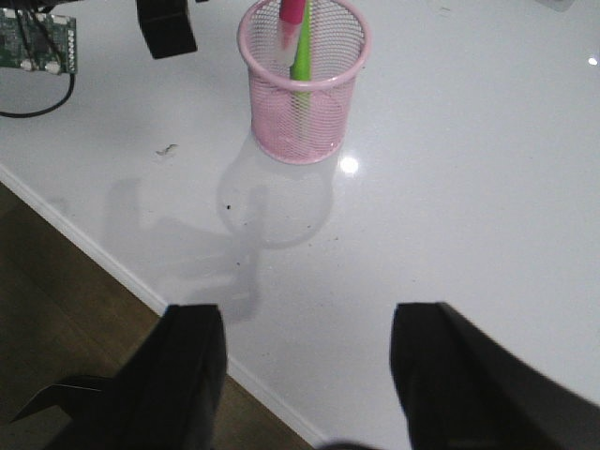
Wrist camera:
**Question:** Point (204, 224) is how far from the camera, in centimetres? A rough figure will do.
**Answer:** 35 cm

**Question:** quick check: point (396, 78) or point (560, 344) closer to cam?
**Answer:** point (560, 344)

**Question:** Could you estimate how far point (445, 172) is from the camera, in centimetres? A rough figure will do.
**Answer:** 38 cm

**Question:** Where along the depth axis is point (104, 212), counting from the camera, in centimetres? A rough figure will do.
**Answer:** 35 cm

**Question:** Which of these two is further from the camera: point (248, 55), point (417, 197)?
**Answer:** point (417, 197)

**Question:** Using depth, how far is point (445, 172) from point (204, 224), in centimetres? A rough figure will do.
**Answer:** 20 cm

